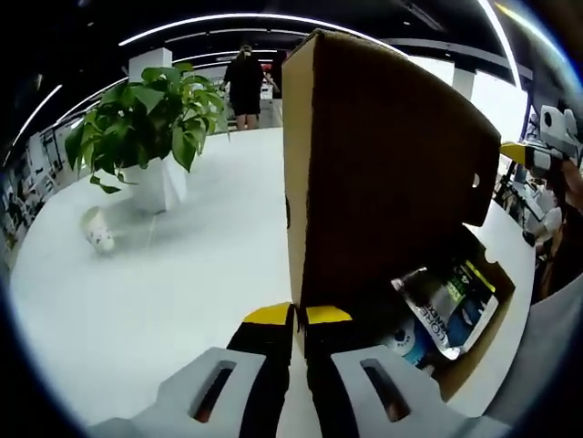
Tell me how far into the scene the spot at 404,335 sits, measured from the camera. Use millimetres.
144

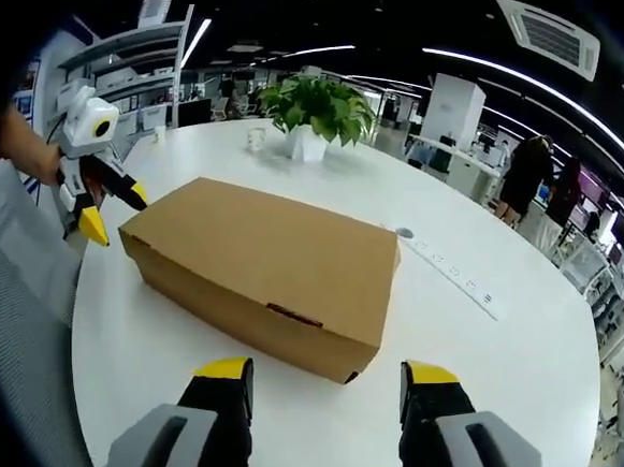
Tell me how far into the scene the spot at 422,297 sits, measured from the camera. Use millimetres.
294

